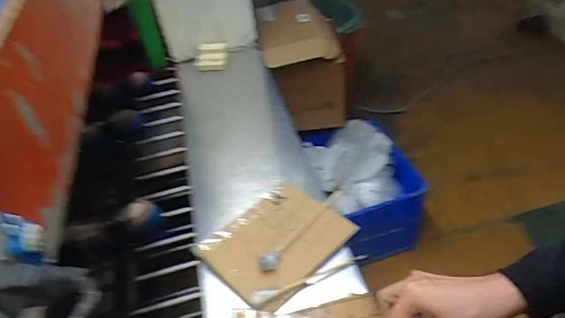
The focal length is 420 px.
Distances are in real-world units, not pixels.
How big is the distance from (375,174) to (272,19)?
2.113 ft

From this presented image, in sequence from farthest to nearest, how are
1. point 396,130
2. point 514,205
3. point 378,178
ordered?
point 396,130 > point 514,205 > point 378,178

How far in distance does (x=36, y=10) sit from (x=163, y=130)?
2.344 ft

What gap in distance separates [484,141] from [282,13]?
1.327m

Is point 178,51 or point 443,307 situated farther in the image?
point 178,51

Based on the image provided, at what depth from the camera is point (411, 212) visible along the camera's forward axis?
4.737 ft

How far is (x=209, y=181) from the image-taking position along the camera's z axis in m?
0.872

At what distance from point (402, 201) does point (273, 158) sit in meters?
0.675

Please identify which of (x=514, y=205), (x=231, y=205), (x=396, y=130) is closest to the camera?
(x=231, y=205)

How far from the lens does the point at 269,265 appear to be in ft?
2.133

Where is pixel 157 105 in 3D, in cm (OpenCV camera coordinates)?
(-33.9, -14.5, 114.1)

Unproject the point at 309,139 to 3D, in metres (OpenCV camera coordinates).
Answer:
(0.102, -0.074, 1.602)

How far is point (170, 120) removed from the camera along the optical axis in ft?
3.549

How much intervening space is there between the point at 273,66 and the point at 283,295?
82.2 cm

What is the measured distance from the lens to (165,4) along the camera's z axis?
1.089 meters

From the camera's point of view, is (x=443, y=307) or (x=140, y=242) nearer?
(x=443, y=307)

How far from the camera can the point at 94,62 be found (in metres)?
0.426

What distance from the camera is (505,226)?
1638 mm

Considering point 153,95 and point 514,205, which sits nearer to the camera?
point 153,95

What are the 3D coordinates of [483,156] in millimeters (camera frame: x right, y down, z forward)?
(1015, -15, 2131)

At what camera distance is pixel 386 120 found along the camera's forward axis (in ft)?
7.146

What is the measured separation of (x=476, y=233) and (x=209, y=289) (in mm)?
1297

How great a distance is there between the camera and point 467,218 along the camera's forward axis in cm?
180.1
